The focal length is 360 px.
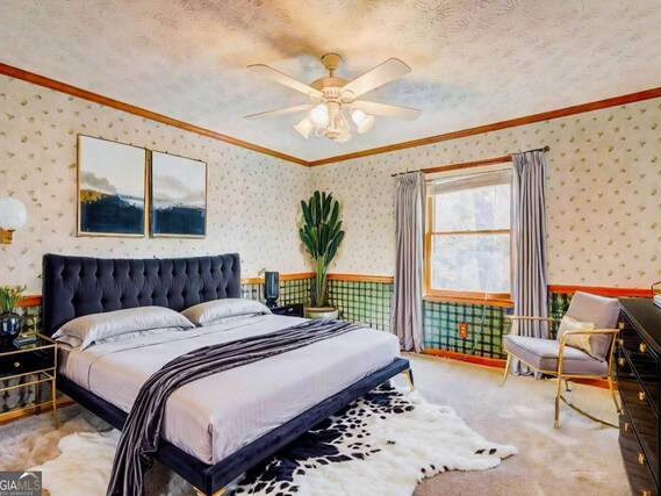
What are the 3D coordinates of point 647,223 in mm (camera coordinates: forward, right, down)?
(3240, 2959, -228)

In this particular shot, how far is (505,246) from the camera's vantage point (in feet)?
13.6

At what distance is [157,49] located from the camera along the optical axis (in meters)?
2.62

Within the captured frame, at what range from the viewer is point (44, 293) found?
3043 mm

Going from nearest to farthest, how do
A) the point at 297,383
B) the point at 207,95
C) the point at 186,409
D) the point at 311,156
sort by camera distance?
the point at 186,409 → the point at 297,383 → the point at 207,95 → the point at 311,156

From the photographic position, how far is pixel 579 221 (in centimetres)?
359

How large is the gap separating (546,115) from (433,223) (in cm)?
173

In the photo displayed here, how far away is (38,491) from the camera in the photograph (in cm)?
197

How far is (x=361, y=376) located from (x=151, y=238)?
2.68 meters

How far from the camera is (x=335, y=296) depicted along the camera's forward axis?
564 centimetres

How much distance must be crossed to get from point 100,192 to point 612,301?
4703 millimetres

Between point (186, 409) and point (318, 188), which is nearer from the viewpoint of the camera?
point (186, 409)

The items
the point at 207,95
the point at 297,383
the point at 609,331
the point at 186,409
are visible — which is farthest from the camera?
the point at 207,95

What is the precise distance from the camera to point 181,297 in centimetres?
392

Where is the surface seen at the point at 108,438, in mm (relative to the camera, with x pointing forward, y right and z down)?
(2550, -1567, 1346)

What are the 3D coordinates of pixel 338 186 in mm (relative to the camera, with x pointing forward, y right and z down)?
(5522, 129, -959)

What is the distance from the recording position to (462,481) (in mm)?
2066

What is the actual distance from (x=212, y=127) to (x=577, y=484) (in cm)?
456

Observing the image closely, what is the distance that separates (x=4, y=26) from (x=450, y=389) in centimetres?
447

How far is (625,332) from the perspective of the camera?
81.5 inches

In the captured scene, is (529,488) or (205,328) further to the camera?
(205,328)

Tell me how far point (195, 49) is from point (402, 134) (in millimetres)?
2651

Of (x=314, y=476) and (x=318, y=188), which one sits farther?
(x=318, y=188)
